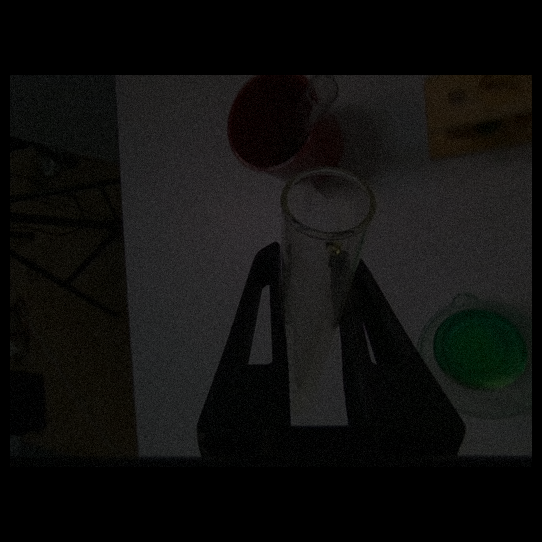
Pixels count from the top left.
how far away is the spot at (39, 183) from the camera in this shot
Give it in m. 1.92 m
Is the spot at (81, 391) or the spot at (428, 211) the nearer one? the spot at (428, 211)
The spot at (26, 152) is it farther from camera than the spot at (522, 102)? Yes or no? yes
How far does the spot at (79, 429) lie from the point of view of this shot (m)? 1.81 m
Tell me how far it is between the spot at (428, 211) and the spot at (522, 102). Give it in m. 0.12 m
